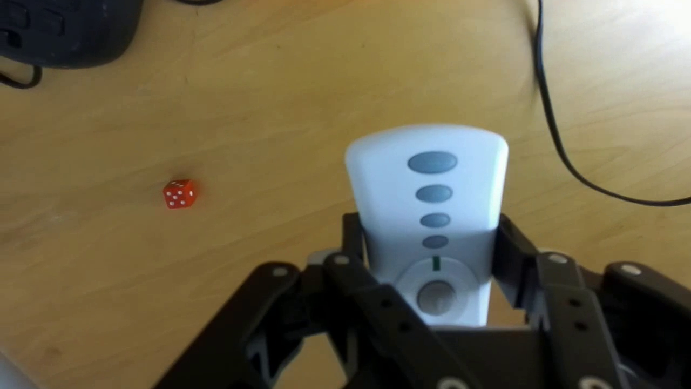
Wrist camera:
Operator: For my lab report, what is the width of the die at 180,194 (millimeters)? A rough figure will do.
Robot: ~21 millimetres
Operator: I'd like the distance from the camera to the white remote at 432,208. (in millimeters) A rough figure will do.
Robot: ~143 millimetres
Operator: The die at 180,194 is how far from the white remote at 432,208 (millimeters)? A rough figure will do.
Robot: ~191 millimetres
